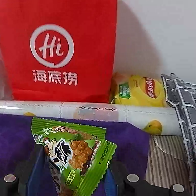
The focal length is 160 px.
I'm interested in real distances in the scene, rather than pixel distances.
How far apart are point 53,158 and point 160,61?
386 mm

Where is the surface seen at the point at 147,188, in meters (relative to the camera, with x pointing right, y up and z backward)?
(0.027, -0.045, -0.069)

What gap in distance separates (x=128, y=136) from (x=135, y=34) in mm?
242

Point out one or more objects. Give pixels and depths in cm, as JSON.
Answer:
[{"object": "green triangular snack packet", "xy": [76, 158], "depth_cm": 9.0}, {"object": "red paper bag", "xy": [55, 41], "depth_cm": 26.0}]

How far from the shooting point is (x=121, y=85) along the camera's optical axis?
36.6 cm

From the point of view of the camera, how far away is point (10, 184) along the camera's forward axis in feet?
0.205

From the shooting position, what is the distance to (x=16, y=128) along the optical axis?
284 millimetres

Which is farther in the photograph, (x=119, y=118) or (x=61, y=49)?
(x=119, y=118)

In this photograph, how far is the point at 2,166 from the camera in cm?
21.8

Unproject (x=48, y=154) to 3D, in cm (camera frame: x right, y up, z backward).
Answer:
(-3.3, -3.9, -9.9)

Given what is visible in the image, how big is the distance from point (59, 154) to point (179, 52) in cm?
40.8

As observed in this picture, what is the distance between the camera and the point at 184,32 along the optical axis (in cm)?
34.0

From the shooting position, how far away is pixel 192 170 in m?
0.219

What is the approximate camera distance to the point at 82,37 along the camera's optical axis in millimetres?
253

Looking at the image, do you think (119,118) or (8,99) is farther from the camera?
(8,99)

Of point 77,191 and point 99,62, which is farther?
point 99,62

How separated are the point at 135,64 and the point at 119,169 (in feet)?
1.164

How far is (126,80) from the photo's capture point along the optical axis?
0.382 meters
